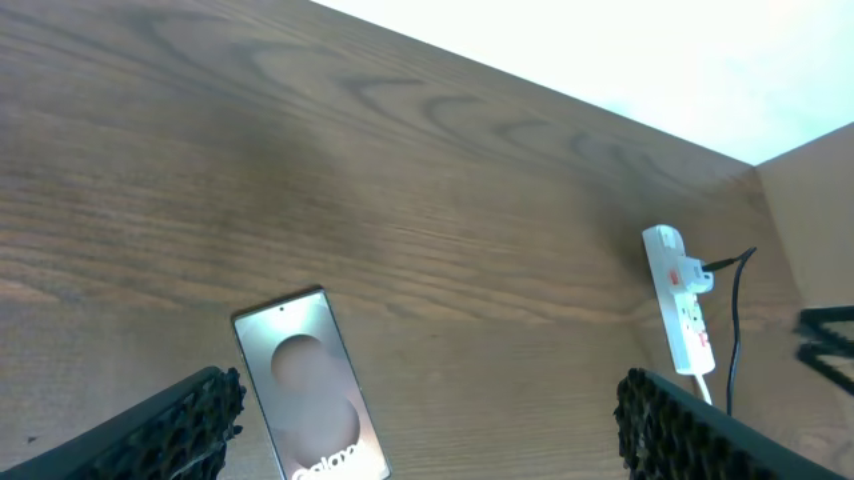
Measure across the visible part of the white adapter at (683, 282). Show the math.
Physical size ≈ 20.3 cm
Edge pixels: (670, 226), (706, 373)
Size in the image = √((706 - 670)² + (373 - 226)²) = 151 px
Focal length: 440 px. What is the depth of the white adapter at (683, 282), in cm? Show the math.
Distance from the camera = focal length · physical size / size in the image = 440 · 20.3 / 151 = 59.2 cm
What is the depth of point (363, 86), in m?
0.479
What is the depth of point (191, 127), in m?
0.373
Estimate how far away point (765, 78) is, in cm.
66.0
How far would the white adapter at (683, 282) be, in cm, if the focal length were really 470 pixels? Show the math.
Distance from the camera = focal length · physical size / size in the image = 470 · 20.3 / 151 = 63.2 cm
